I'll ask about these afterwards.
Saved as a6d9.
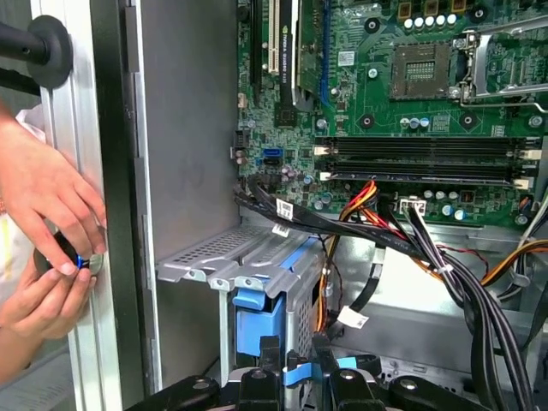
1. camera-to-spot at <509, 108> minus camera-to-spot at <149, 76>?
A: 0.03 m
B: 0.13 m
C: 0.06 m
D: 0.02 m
A
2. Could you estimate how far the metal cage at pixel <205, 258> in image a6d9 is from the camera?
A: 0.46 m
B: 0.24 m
B
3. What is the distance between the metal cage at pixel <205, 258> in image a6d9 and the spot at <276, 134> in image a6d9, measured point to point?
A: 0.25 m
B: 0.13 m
B
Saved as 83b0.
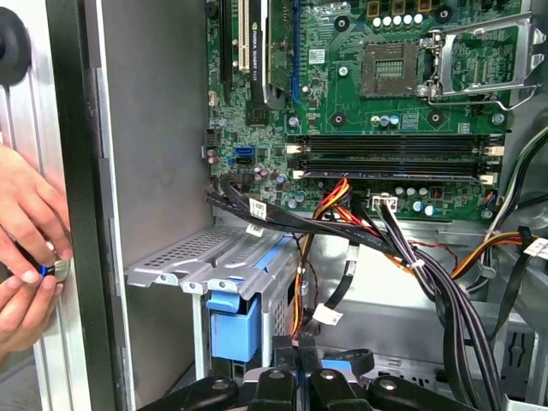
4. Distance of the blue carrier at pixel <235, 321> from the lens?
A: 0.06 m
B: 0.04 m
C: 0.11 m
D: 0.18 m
D
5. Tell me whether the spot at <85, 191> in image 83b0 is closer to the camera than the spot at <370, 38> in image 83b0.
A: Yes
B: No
A
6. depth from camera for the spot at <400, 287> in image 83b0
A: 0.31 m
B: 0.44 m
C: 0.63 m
A
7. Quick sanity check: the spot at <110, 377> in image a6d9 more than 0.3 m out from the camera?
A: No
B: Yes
B
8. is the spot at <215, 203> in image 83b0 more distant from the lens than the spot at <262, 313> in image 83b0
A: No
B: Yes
B
